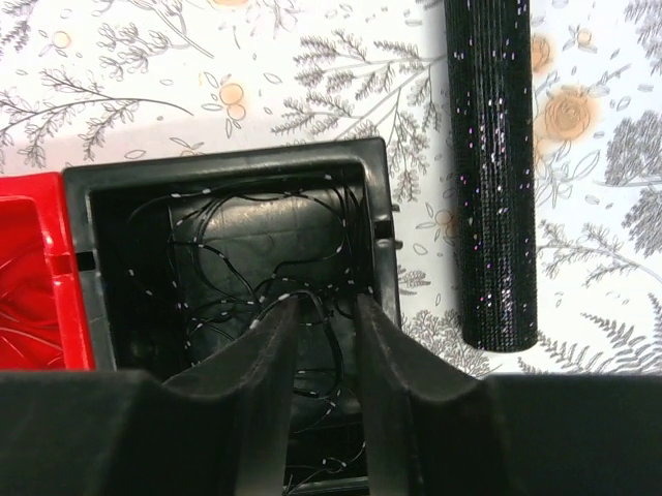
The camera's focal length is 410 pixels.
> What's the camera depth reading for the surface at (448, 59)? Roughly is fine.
20 cm
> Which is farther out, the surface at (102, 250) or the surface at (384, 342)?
The surface at (102, 250)
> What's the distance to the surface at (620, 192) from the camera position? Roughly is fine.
24 cm
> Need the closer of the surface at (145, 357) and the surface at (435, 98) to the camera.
The surface at (145, 357)
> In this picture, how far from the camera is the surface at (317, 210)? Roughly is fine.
23 cm
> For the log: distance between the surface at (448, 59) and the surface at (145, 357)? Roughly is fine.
20 cm
